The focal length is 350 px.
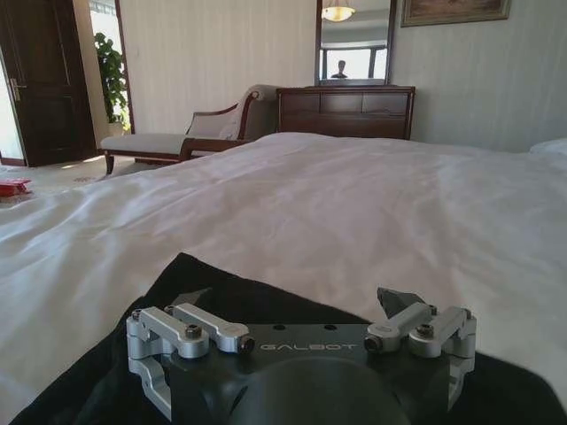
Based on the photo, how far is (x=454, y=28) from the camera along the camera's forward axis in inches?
111.92

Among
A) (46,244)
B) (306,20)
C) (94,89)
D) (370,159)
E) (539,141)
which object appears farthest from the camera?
(94,89)

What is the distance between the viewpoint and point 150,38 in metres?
3.88

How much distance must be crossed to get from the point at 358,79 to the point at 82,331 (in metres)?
3.35

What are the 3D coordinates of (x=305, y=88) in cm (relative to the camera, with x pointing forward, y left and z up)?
(296.4, -21.9, 108.4)

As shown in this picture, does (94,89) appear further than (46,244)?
Yes

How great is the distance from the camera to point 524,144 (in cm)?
289.5

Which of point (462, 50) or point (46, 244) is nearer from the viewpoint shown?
point (46, 244)

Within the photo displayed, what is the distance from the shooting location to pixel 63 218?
0.49 meters

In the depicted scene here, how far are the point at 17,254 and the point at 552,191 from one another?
0.79 m

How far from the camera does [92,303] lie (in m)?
0.29

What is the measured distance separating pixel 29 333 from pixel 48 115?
4840mm

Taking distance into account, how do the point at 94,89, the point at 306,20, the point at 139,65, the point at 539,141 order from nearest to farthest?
the point at 539,141, the point at 306,20, the point at 139,65, the point at 94,89

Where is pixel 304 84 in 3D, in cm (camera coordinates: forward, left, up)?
(341.9, -24.4, 129.5)

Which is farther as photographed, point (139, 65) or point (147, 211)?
point (139, 65)

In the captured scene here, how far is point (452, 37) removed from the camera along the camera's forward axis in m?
2.87

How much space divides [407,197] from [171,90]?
3.96 m

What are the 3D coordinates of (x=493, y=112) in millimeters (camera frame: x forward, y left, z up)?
(2913, -1816, 879)

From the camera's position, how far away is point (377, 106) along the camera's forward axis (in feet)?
9.14

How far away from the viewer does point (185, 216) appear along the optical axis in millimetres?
484

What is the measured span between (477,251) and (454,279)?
8.3 centimetres

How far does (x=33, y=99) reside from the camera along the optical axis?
155.82 inches

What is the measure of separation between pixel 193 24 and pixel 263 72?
943 mm
